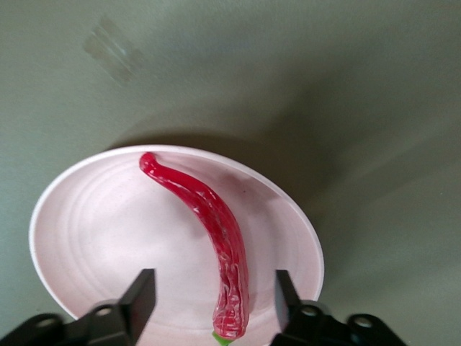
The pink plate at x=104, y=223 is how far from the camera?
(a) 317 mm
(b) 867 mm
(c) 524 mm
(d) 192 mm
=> d
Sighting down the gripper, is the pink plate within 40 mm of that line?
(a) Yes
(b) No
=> b
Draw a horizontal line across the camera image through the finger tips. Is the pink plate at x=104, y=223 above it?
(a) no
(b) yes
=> b
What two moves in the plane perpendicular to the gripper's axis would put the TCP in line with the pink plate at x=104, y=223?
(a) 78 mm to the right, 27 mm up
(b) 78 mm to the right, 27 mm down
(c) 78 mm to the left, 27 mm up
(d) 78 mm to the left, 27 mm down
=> c
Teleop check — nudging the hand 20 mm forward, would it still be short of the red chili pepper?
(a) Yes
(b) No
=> a
